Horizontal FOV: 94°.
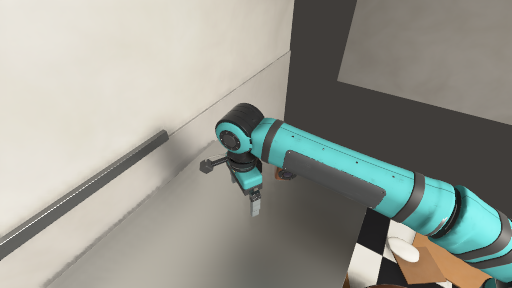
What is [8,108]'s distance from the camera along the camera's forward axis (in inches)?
18.92

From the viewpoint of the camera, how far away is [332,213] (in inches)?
31.28

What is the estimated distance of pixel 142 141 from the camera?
0.797 metres

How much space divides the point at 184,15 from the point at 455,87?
3.296 meters

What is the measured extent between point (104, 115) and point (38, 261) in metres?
0.423

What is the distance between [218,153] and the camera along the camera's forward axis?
3.305 feet

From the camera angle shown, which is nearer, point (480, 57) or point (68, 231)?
point (68, 231)

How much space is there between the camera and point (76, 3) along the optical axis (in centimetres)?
51.4

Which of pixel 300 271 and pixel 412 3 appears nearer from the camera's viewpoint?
pixel 300 271

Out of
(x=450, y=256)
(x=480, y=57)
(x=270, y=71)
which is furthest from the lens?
(x=480, y=57)

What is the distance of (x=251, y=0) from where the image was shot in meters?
1.028

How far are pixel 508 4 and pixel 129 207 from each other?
348.8 cm

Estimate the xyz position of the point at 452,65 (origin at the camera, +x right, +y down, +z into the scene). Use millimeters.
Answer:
(2230, -891, 2701)

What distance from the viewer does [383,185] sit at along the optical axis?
37.1cm

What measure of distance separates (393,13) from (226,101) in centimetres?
267.2

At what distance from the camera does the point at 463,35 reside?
98.89 inches

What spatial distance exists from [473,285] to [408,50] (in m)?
2.468

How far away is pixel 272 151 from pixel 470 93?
11.261 ft

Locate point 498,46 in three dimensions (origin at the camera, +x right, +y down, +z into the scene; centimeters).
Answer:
(246.5, -99.1, 241.9)

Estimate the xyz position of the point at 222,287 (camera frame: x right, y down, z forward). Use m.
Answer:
(-0.088, 0.377, 0.626)

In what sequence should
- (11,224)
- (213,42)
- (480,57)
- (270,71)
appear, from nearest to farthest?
(11,224), (213,42), (270,71), (480,57)

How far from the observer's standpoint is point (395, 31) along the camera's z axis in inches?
110.39
